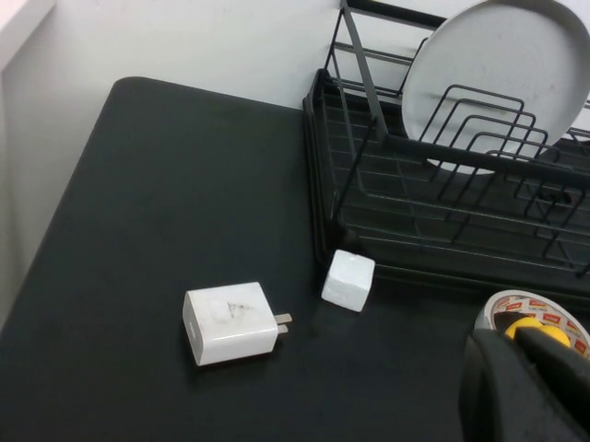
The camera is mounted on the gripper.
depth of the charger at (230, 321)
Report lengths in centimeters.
About 37.4 centimeters

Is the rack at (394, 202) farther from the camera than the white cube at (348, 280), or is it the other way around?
The rack

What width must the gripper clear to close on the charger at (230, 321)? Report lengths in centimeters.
About 6.0 centimeters

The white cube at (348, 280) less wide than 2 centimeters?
No

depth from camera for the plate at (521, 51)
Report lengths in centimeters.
About 57.3 centimeters

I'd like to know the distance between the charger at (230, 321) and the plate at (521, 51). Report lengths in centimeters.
About 41.8 centimeters

